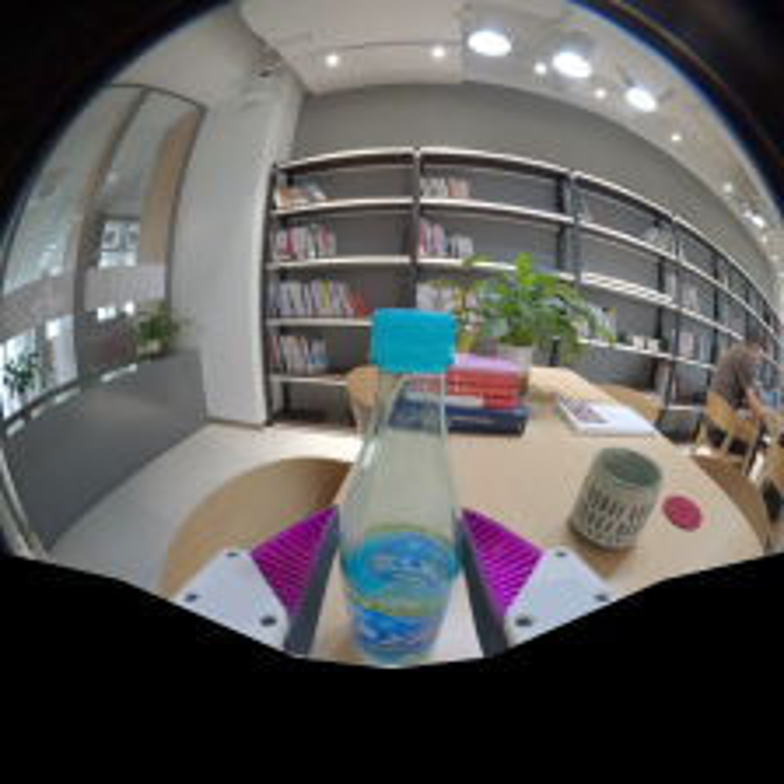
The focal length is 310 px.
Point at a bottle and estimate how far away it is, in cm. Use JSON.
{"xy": [400, 512], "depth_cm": 11.4}
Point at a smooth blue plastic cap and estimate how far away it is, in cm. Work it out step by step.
Pixel: (400, 341)
Opposite edges: (413, 309), (413, 372)
Apparent size = 372 - 309 = 63 px
Actual size: about 2.2 cm
Depth = focal length * actual size / apparent size = 310 * 2.2 / 63 = 10.8 cm
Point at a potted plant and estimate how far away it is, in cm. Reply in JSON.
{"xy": [523, 309], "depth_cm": 62.4}
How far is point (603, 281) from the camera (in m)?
1.616
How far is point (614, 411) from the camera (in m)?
0.604
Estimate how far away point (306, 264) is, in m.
1.910
